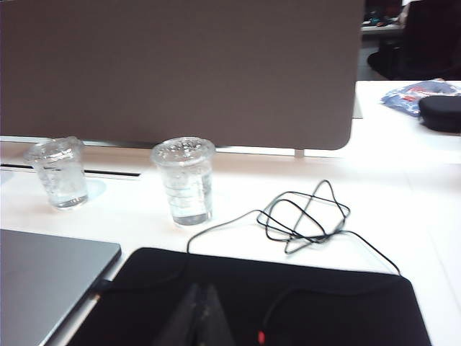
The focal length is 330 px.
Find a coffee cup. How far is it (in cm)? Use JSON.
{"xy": [185, 180], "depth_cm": 46.3}
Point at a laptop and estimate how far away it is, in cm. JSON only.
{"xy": [43, 281], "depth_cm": 40.7}
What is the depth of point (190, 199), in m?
0.48
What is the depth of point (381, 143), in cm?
76.3
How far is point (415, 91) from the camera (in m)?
1.02
